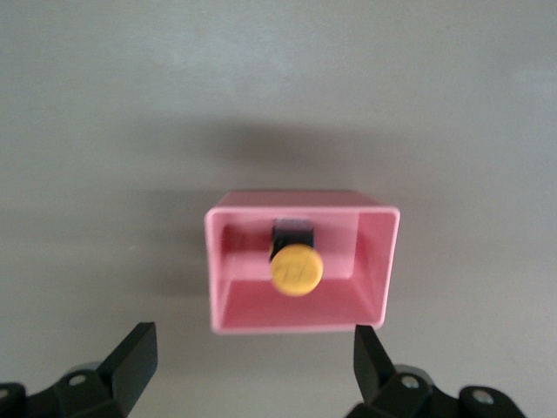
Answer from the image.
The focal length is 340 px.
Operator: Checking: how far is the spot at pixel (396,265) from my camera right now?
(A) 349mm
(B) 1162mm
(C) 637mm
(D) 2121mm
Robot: A
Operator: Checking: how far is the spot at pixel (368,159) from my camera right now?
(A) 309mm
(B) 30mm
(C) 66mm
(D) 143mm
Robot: A
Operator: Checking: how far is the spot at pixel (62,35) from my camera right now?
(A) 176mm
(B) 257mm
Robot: B
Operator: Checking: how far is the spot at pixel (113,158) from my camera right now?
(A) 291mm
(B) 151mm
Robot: A
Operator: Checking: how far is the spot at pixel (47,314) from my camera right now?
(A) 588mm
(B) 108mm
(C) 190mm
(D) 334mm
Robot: D
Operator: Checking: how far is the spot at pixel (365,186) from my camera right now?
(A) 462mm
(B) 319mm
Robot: B
